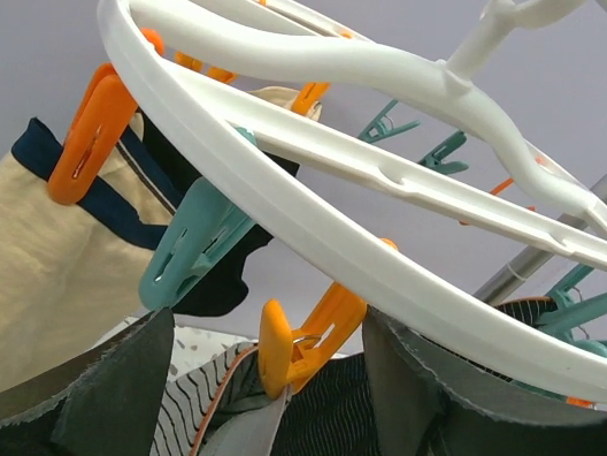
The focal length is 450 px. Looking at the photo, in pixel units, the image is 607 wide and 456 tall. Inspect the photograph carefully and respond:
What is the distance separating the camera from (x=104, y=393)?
9.0cm

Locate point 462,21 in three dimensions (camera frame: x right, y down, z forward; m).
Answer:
(0.156, -0.203, 0.447)

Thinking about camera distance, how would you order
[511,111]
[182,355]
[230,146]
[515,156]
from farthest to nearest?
1. [182,355]
2. [511,111]
3. [515,156]
4. [230,146]

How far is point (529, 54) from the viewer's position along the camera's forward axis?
0.49m

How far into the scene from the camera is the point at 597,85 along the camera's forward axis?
539 mm

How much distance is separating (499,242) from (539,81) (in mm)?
265

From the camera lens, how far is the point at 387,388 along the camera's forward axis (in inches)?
4.52

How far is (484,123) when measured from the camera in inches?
9.35

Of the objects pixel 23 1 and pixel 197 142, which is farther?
pixel 23 1

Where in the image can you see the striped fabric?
[344, 434]

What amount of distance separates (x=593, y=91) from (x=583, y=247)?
0.42 metres

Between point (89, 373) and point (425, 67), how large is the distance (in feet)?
0.60

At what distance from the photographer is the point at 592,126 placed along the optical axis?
579 millimetres

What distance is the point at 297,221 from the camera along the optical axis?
122 millimetres

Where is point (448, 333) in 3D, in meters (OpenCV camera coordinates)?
(0.041, 0.030, 0.126)

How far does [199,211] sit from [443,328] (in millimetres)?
82

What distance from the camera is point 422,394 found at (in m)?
0.09

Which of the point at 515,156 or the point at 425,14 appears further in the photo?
the point at 425,14
